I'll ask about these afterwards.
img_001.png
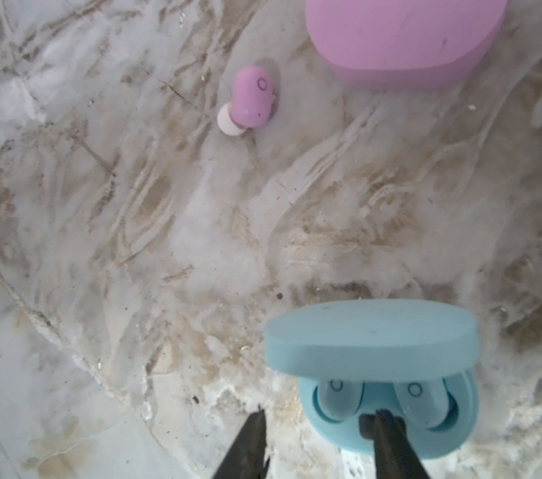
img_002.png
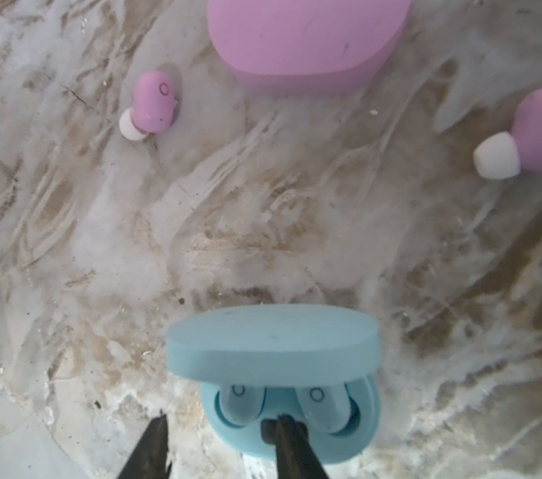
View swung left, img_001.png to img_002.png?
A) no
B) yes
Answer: A)
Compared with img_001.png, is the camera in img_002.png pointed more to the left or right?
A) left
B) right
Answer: B)
